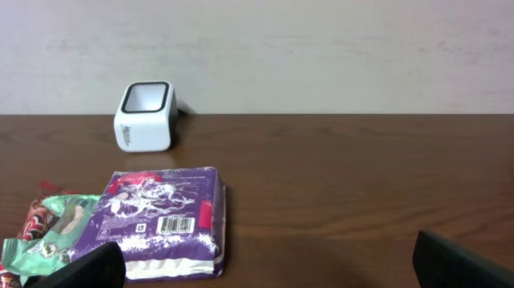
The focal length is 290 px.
Operator: gap between jaw tips and the barcode @ (172, 225) in m? Return JSON.
Robot: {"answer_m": 0.179}
Operator: What three-part shift, in the hand's frame, reaches the red snack packet @ (1, 286) in m? Return JSON. Count right and up and forward as positive.
Robot: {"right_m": -0.217, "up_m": -0.124, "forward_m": 0.098}
Operator: How far should the hand move laterally to line up with the green packet @ (35, 257) in m? Return JSON. Positive means right.
Robot: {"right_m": -0.198}
